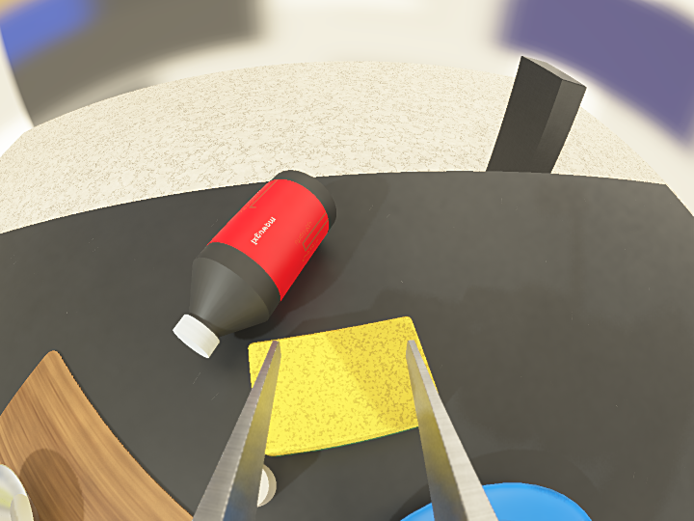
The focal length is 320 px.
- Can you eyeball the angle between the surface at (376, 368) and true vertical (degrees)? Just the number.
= 90
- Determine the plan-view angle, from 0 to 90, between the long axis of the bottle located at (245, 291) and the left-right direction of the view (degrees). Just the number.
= 66
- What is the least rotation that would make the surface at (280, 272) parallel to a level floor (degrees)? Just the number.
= 67
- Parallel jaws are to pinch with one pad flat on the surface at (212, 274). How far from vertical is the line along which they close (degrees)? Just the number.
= 35
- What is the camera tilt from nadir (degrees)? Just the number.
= 40
